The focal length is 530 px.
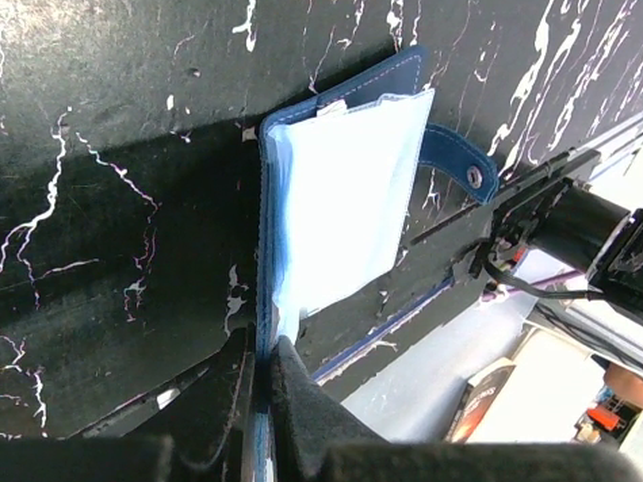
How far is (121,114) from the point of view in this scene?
131 mm

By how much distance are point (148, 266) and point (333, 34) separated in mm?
96

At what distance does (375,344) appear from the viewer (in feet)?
1.176

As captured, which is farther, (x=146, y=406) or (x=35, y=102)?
(x=146, y=406)

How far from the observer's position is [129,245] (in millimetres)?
154

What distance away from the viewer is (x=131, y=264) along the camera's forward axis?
6.23 inches

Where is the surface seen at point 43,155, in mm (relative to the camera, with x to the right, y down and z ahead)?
(-65, -20, 120)

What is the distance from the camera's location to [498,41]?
269mm

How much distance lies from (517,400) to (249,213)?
2.755ft

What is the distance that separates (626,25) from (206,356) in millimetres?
385

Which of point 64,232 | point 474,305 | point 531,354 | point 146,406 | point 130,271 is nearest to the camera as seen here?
point 64,232

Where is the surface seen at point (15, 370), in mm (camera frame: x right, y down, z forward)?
(-88, 37, 143)

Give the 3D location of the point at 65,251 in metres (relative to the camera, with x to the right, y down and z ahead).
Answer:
(-0.069, 0.003, 0.137)

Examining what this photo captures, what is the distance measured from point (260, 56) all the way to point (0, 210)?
8.3 centimetres

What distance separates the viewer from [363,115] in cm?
18.8

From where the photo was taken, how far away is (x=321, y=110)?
0.182 meters

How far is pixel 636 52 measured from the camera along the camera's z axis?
1.544 feet

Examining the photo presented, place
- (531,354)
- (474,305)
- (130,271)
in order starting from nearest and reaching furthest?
(130,271), (474,305), (531,354)

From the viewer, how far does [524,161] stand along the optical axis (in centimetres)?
40.0

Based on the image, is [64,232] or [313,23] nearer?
[64,232]

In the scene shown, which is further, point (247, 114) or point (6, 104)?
point (247, 114)

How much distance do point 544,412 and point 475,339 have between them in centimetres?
41.5

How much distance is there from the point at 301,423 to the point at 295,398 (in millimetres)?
11
